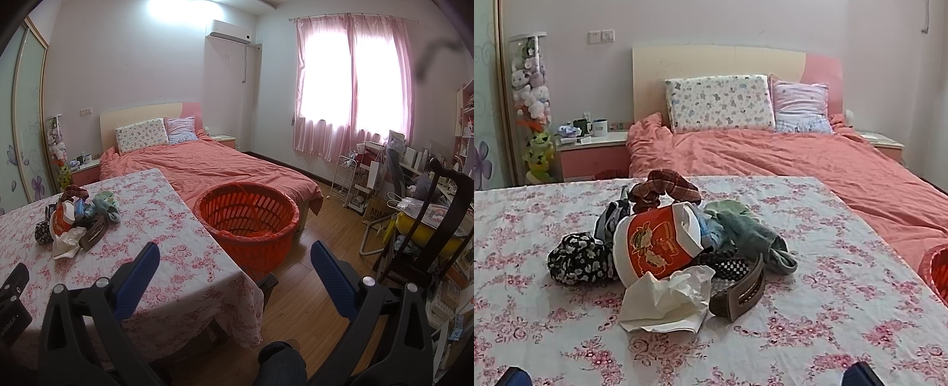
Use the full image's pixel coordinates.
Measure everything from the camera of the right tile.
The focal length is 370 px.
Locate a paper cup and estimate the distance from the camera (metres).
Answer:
[657, 247], 0.350 metres

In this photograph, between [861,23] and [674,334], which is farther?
[861,23]

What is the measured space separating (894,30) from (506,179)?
3.217 meters

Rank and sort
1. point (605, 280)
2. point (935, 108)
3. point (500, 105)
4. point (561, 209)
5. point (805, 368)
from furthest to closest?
point (935, 108) > point (500, 105) > point (561, 209) > point (605, 280) > point (805, 368)

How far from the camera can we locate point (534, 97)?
2134 millimetres

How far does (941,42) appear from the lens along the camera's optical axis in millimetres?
2773

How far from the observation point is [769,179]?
724 millimetres

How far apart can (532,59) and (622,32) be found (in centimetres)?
61.4

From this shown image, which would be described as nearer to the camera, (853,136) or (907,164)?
(853,136)

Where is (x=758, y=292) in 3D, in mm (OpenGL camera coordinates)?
(48, -99, -366)

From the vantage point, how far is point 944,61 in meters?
2.784

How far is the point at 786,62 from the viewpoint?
8.283 ft

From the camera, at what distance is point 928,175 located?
310.5 cm

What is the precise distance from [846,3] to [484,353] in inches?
120.79

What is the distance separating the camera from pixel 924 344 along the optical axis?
305 mm

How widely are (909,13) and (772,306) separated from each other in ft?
10.870

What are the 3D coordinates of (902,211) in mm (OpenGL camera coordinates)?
(728, -43, -1295)

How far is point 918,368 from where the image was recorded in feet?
0.902
